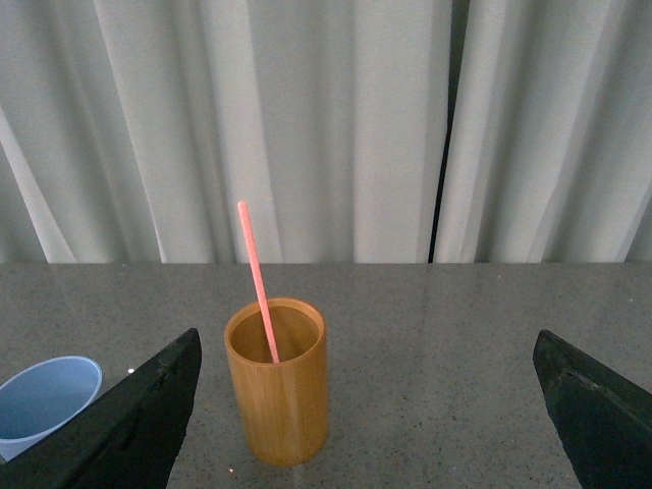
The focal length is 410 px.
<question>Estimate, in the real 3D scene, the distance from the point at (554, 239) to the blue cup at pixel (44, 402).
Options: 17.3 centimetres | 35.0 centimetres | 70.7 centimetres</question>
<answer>70.7 centimetres</answer>
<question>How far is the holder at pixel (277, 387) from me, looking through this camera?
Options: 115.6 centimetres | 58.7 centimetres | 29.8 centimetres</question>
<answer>29.8 centimetres</answer>
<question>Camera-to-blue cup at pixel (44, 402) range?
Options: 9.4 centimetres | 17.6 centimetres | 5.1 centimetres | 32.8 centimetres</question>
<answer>32.8 centimetres</answer>
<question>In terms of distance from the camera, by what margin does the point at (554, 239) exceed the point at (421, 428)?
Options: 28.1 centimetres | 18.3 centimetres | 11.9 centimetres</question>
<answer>28.1 centimetres</answer>
